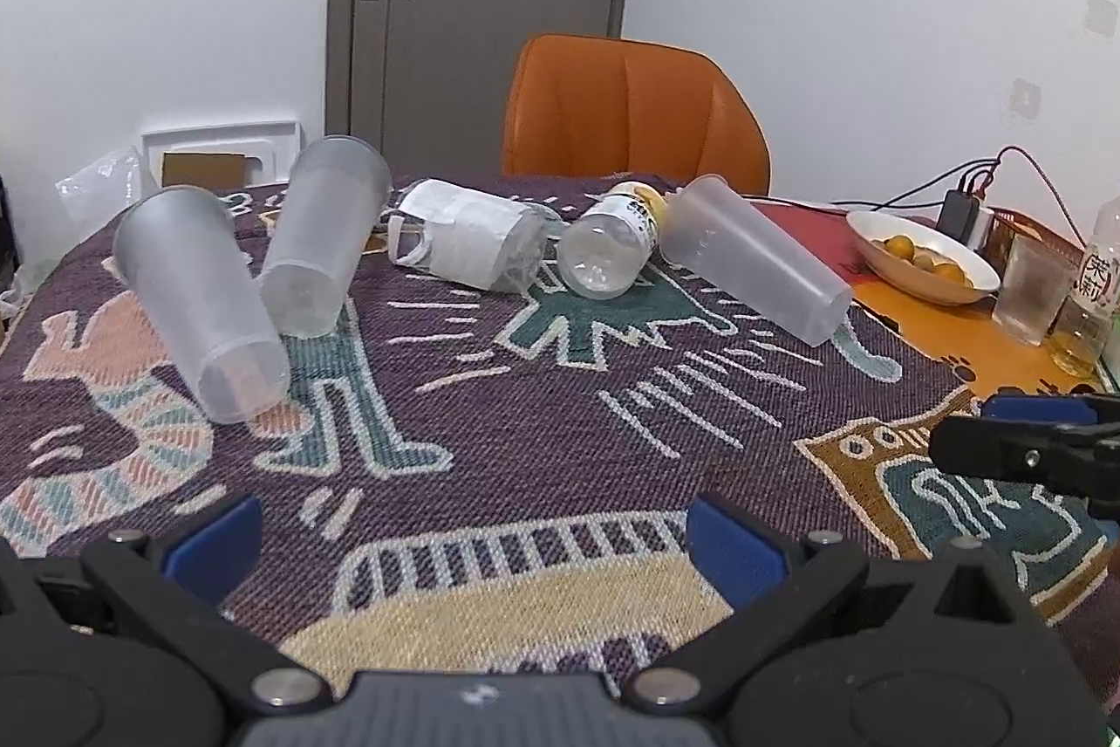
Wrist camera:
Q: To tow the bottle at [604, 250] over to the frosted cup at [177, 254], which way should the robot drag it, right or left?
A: left
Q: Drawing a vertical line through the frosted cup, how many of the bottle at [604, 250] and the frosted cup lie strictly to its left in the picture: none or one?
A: none
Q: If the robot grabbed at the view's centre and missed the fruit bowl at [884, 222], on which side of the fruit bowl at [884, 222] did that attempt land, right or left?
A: left
